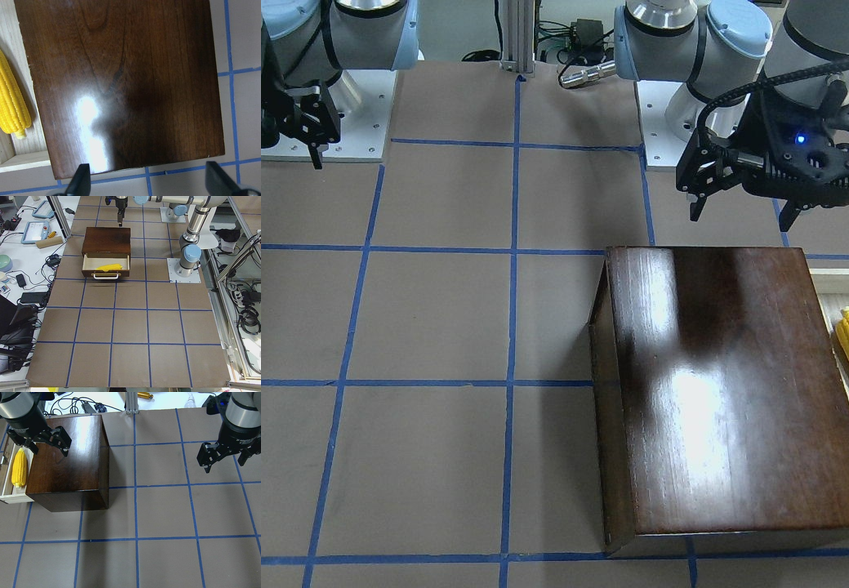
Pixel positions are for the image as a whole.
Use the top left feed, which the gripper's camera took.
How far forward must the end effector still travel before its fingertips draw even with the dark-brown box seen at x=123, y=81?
~12 centimeters.
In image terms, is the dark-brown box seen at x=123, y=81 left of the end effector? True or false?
True.
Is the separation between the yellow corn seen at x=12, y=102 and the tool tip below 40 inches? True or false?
True.
